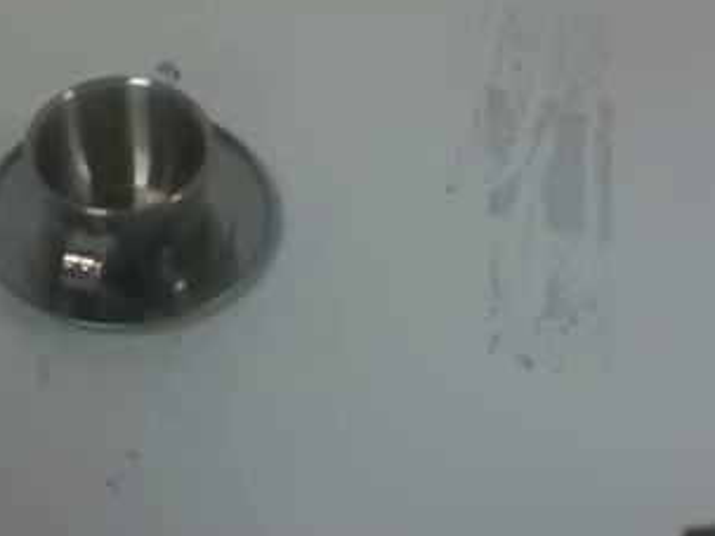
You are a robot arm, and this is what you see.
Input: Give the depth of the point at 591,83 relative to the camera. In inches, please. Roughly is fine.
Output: 21 inches
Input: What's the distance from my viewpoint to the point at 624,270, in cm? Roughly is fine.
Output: 47 centimeters
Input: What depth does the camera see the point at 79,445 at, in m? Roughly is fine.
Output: 0.41 meters
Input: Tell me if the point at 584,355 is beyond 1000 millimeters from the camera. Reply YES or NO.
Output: NO
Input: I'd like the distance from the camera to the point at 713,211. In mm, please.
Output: 492 millimeters
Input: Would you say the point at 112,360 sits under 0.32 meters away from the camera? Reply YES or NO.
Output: NO
